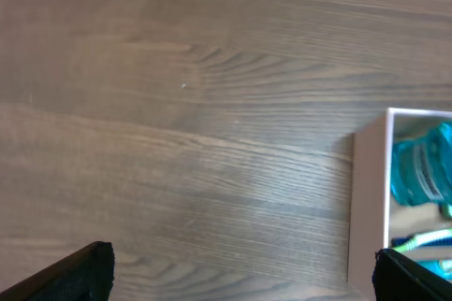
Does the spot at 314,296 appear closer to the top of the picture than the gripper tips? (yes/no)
no

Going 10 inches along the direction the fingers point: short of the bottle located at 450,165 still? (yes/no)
no

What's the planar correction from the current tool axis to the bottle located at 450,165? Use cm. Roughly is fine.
17 centimetres right; 5 centimetres down

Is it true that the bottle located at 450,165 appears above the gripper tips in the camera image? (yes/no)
yes

